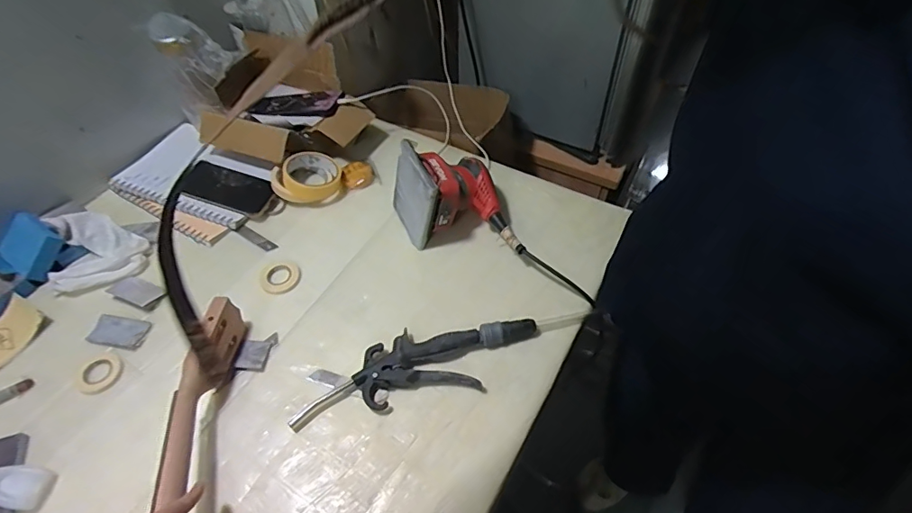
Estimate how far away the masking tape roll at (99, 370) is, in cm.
63.8
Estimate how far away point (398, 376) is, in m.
0.610
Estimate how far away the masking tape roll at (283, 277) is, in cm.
72.5
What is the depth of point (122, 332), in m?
0.678
